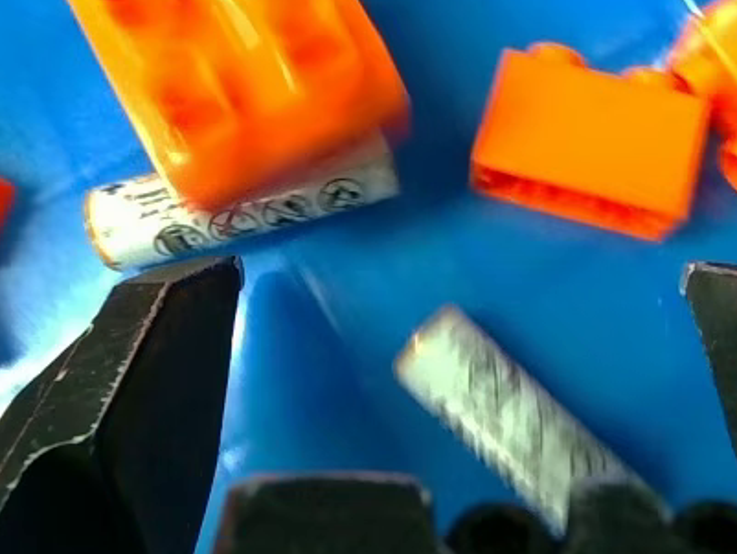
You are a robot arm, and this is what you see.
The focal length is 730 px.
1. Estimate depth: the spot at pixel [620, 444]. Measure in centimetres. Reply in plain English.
The depth of the spot at pixel [620, 444] is 11.2 centimetres.
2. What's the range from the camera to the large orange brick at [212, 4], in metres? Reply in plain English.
The distance between the lens and the large orange brick at [212, 4] is 0.090 metres.
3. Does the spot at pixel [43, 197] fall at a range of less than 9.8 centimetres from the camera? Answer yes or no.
no
